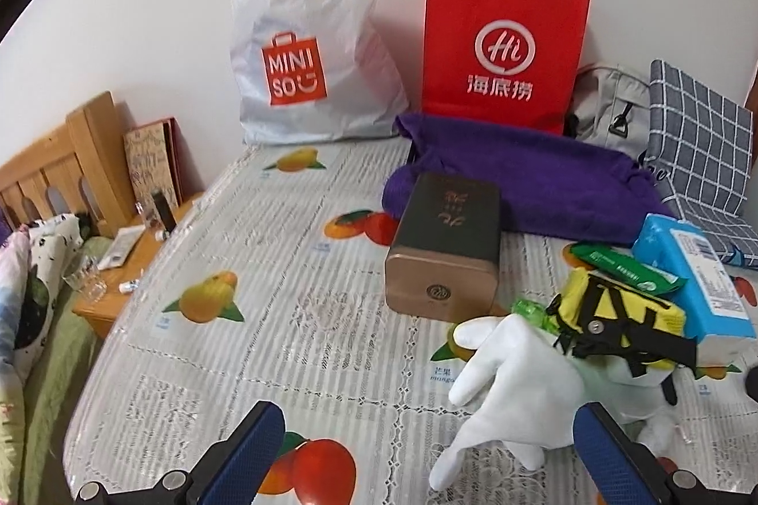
Does the dark tin box at column 445, row 246 measure wider than 4 cm across?

yes

Estimate the distance that separates the red paper bag at column 502, row 43 and the white shopping bag at column 310, row 46.

~26 cm

From where the camera stands, is the white shopping bag at column 310, row 46 or the red paper bag at column 502, row 43 closer?

the white shopping bag

